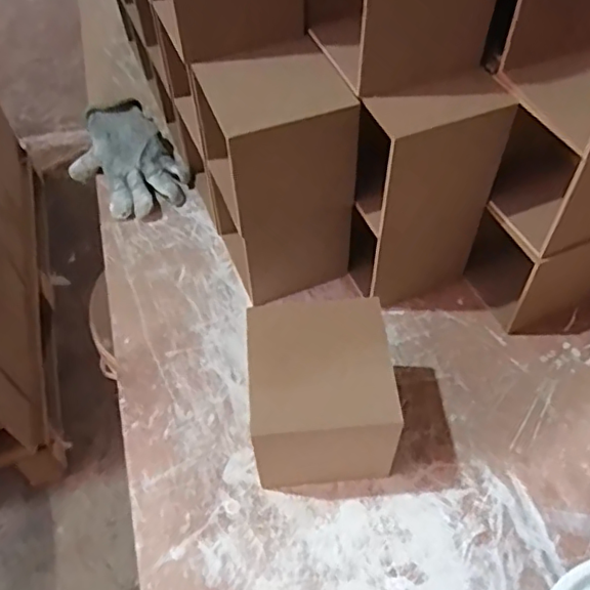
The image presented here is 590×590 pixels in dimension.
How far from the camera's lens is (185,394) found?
55.5cm

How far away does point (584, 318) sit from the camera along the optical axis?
594 millimetres

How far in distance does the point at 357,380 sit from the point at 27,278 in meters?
1.111

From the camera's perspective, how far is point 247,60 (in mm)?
507

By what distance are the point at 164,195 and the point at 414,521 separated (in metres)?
0.451

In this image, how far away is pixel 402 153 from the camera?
1.462 feet

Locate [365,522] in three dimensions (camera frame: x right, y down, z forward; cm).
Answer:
(5.7, 18.5, 48.3)

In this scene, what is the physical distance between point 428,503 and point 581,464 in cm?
13.7

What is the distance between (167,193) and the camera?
70.6cm

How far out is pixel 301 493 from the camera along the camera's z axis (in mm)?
500

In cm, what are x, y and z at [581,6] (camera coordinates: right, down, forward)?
(21.0, -21.1, 43.7)

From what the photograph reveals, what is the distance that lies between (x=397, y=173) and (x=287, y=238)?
0.140 metres

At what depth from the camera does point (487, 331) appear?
591 millimetres

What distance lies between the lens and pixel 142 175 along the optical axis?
71.0 cm

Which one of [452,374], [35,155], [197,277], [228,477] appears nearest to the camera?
[228,477]

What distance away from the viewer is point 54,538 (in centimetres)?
116.5

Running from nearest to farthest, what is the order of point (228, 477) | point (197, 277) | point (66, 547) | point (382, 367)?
point (382, 367), point (228, 477), point (197, 277), point (66, 547)

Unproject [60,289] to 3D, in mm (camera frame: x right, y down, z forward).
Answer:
(-617, -15, 1573)

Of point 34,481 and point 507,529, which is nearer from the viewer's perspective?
point 507,529

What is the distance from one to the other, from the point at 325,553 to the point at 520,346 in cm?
27.1

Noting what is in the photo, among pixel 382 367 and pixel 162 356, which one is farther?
pixel 162 356

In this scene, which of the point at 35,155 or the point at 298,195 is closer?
the point at 298,195

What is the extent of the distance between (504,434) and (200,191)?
17.08 inches
